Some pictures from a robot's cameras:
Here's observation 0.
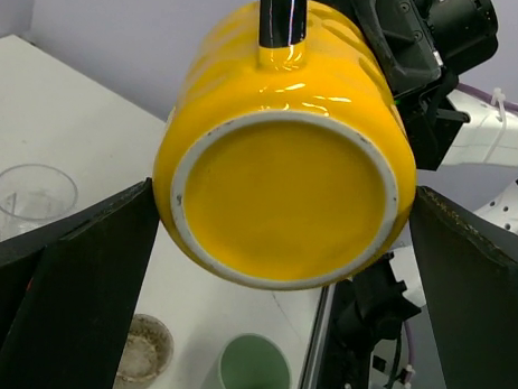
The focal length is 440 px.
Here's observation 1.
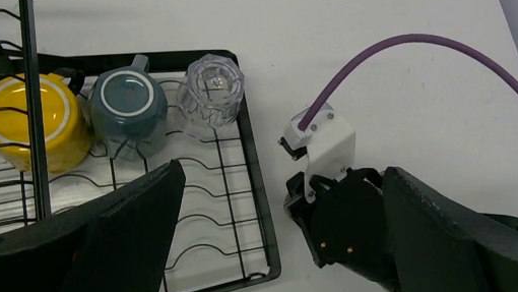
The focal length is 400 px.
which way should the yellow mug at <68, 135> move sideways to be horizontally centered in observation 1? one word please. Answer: right
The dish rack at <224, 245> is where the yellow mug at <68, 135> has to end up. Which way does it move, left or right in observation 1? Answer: right
